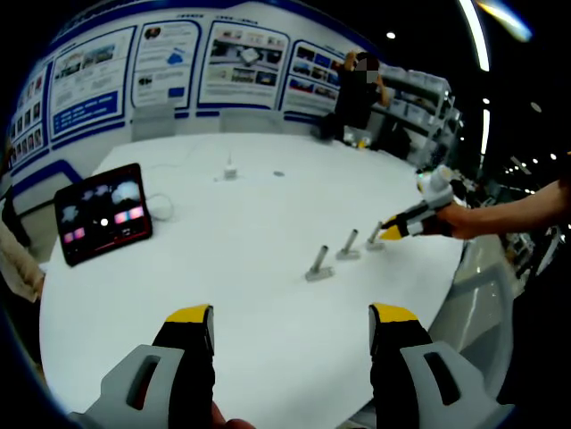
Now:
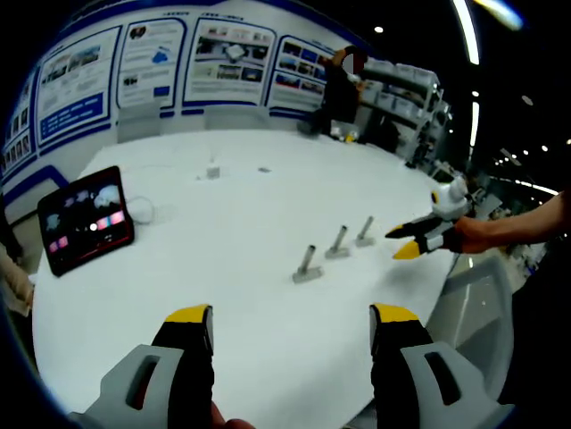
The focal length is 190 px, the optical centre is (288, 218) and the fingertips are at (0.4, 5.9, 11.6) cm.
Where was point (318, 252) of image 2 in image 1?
[329, 253]
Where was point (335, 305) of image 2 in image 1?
[343, 304]
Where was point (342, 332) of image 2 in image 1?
[349, 330]
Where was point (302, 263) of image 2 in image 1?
[314, 263]
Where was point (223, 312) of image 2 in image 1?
[230, 311]
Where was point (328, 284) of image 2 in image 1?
[337, 284]
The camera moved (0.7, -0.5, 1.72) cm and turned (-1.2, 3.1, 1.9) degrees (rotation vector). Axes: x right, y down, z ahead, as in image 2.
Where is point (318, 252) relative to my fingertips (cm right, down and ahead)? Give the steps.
Same point in image 1: (329, 253)
Lens distortion: small
Without the rotation = (329, 253) rotated by (1.2, -3.1, -1.9) degrees = (319, 247)
Shift in y = 247 − 252 = -5 px, too small to triangulate
Depth by eye ≈ 35.1 cm
Right of the camera = (x − centre x) × depth / focal length = (318 − 288) × 35.1 / 190 = 5.5 cm
Down from the camera = (y − centre y) × depth / focal length = (252 − 218) × 35.1 / 190 = 6.3 cm
Offset = (right, down, depth) − fingertips = (5.5, 6.3, 35.1) − (0.4, 5.9, 11.6) = (5.1, 0.4, 23.5) cm
Is that point where the fingertips would close? no
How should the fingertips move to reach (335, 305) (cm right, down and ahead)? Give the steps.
Same point in image 1: (343, 304)
Lens distortion: too large to triangulate
Depth by eye ≈ 26.4 cm
Right of the camera ≈ 7.2 cm
Down from the camera ≈ 13.3 cm
Offset = (right, down, depth) − fingertips = (7.2, 13.3, 26.4) − (0.4, 5.9, 11.6) = (6.8, 7.4, 14.8) cm
Is that point where the fingertips would close? no
